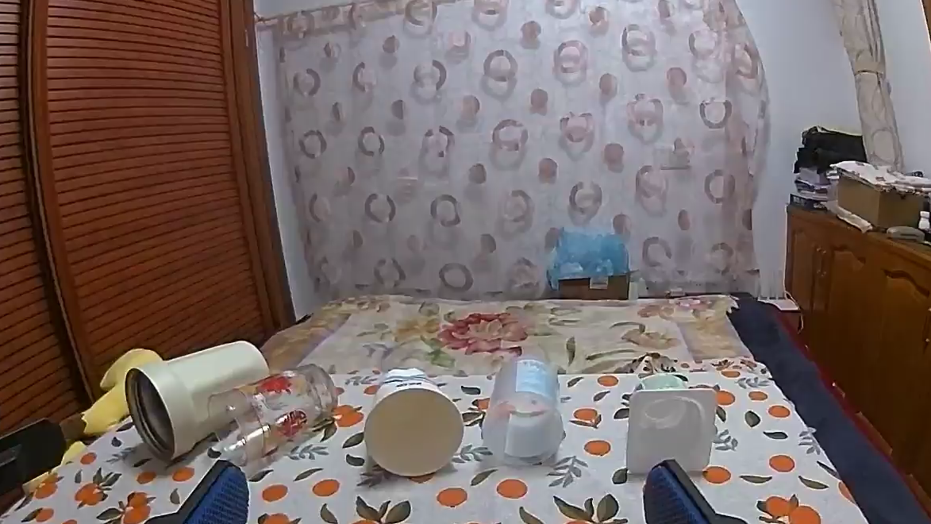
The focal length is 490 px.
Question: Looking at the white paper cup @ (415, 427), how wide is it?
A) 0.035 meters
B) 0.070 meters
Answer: B) 0.070 meters

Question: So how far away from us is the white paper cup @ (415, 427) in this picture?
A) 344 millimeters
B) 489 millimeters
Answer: A) 344 millimeters

